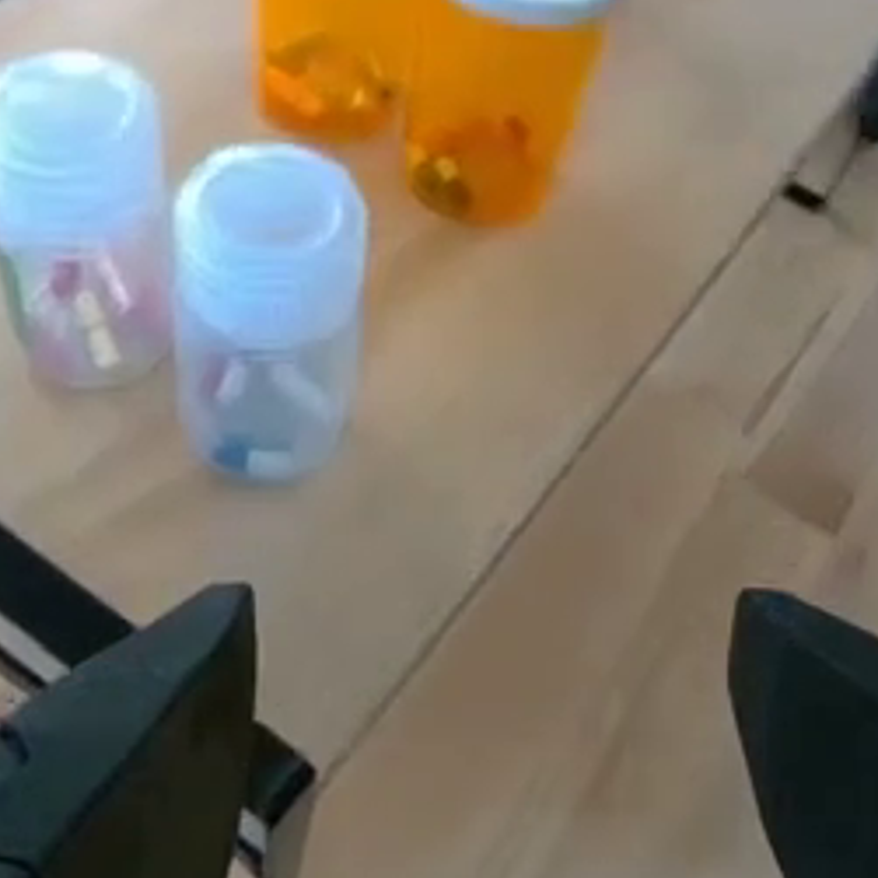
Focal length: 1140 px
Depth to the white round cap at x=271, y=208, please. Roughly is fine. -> That's 20 cm.
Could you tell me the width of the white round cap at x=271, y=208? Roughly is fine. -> I'd put it at 3 cm.
